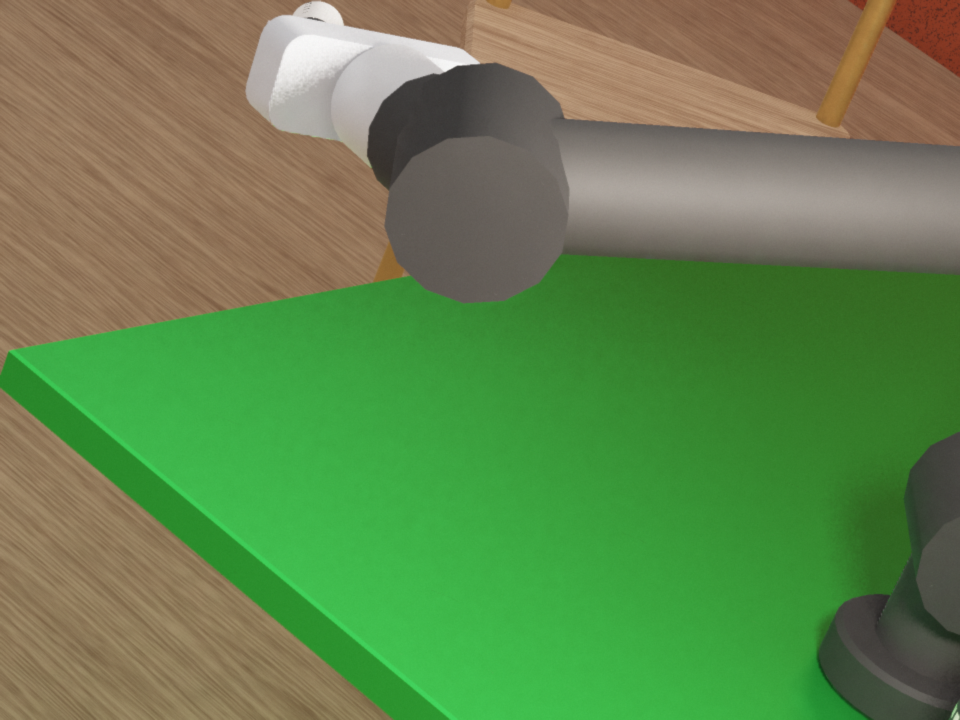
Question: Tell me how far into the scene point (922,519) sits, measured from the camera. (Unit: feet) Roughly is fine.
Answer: approximately 7 ft

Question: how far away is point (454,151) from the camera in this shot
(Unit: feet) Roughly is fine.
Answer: approximately 6 ft

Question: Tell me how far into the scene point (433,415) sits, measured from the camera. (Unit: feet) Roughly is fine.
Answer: approximately 8 ft

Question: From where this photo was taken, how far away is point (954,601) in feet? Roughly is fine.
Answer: approximately 7 ft

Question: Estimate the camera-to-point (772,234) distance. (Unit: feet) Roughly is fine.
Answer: approximately 6 ft

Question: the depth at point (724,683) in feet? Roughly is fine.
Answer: approximately 7 ft

